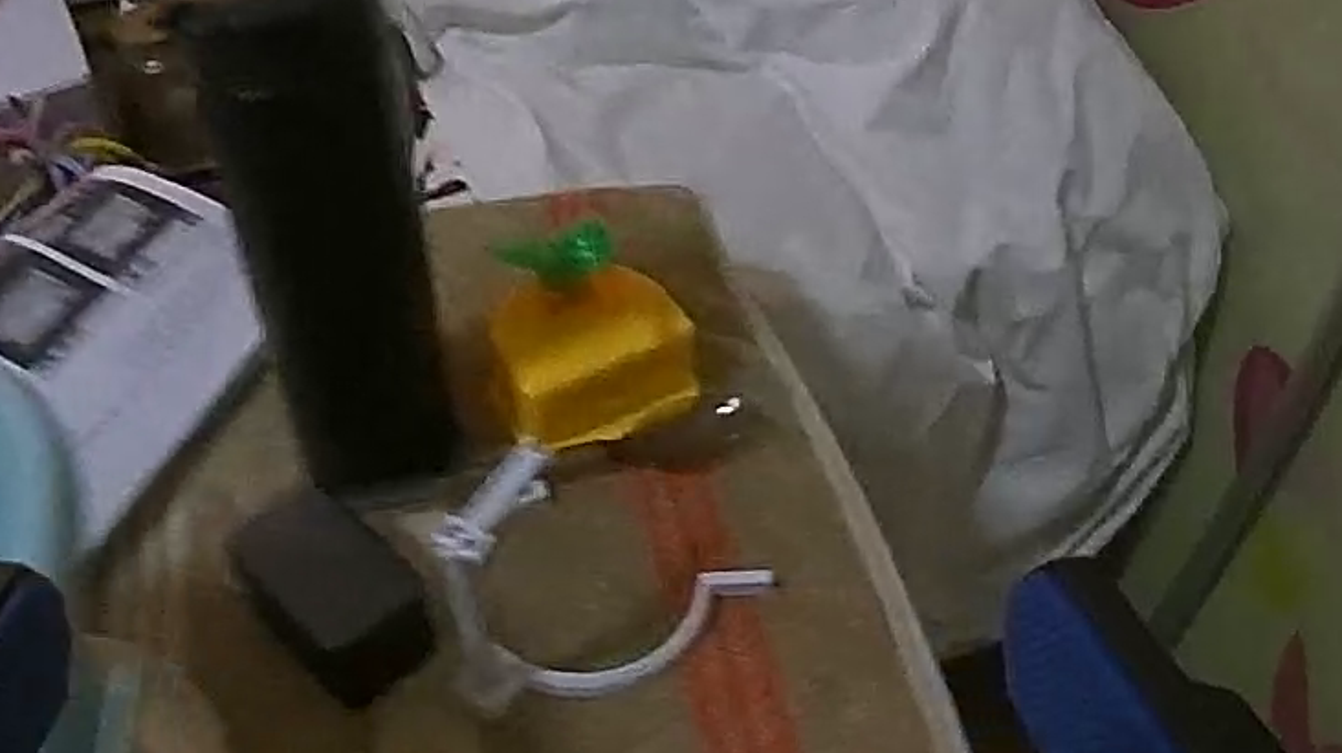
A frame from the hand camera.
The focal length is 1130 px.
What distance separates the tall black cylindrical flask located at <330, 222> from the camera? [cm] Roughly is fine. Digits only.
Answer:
35
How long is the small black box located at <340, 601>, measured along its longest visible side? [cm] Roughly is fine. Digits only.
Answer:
7
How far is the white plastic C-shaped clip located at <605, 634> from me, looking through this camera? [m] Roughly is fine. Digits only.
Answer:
0.37
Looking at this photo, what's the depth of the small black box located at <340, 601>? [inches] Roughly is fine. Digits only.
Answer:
14
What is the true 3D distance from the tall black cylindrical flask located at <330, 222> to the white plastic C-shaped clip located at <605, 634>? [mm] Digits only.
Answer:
167
